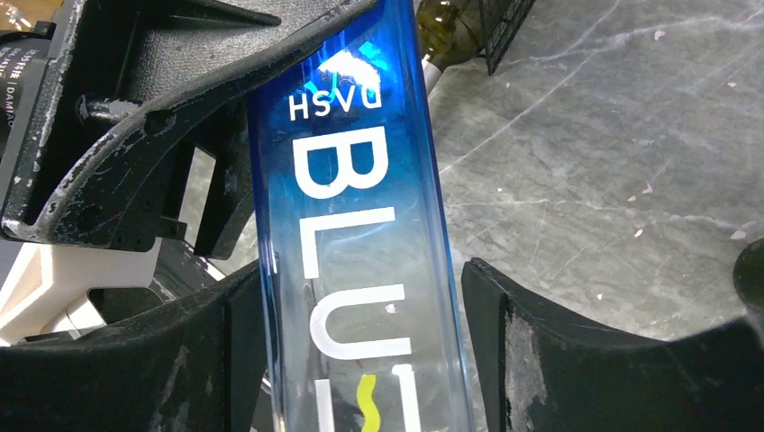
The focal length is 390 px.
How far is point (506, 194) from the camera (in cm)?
38.9
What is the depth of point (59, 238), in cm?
10.5
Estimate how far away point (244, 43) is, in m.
0.118
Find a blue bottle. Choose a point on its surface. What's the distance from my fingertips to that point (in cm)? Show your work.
Where the fingertips would meet: pixel (373, 263), depth ~ 14.9 cm
Blue bottle: pixel (367, 353), depth ~ 11.4 cm
Forward = object depth - fingertip depth = 11.4 - 14.9 = -3.5 cm
Right of the fingertips ~ -0.1 cm
Down from the fingertips ~ 2.2 cm
Total distance = sqrt(forward**2 + right**2 + down**2) = sqrt((-3.5)**2 + (-0.1)**2 + 2.2**2) = 4.1 cm
